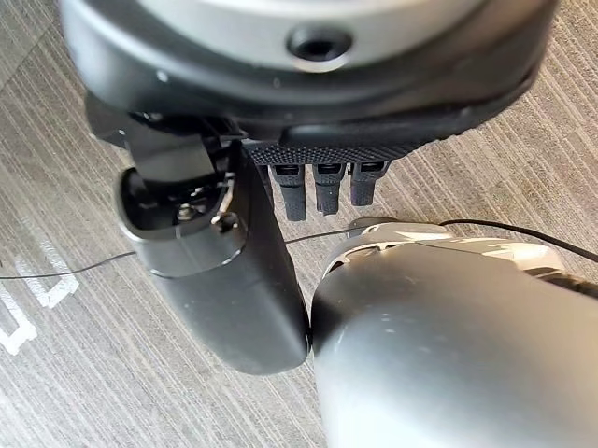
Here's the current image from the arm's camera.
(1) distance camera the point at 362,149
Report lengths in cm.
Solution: ~8.2 cm
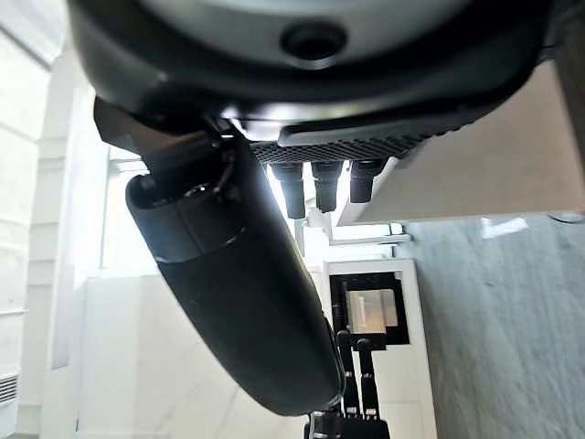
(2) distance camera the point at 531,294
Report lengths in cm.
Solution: ~107.5 cm
